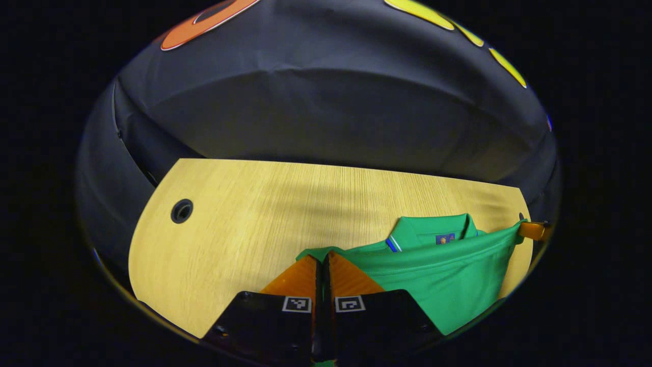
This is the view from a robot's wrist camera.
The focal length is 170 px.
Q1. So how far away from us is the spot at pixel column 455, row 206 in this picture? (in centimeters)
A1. 23.5 cm

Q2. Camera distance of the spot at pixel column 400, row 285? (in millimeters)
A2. 164 mm

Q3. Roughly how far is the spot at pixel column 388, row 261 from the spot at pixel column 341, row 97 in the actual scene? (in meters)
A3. 0.244 m

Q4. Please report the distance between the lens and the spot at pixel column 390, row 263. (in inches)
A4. 7.2 in

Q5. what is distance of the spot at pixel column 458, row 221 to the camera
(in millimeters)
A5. 213 mm

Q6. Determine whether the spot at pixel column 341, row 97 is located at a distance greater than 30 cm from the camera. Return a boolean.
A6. False

